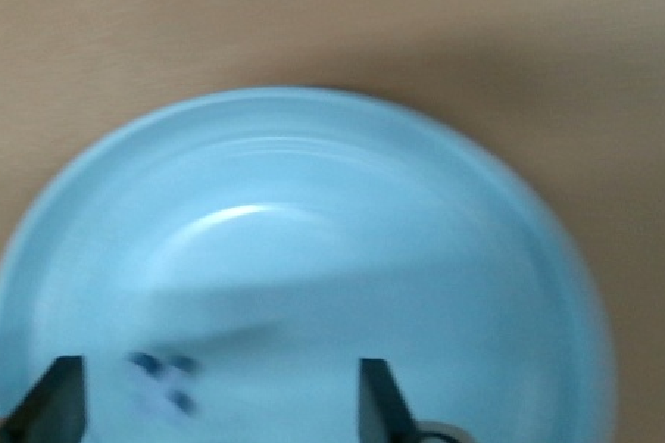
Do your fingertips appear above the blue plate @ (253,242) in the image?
no
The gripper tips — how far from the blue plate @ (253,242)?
55 millimetres
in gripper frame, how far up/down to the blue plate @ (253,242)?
39 millimetres up
